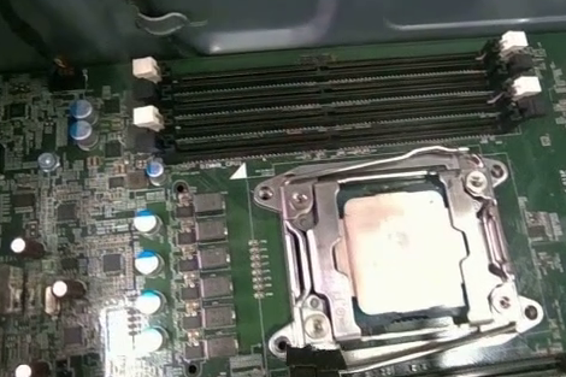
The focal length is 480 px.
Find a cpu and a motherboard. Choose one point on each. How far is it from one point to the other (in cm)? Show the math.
Cpu: pixel (401, 255), depth ≈ 17.6 cm
Motherboard: pixel (47, 255), depth ≈ 17.6 cm
Offset across the image ≈ 13.2 cm
Depth offset = 17.6 - 17.6 = 0.0 cm
Total distance = √(offset across the image² + depth offset²) = √(13.2² + 0.0²) = 13.2 cm
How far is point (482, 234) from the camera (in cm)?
18.2
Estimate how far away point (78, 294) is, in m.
0.170
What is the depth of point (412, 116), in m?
0.199
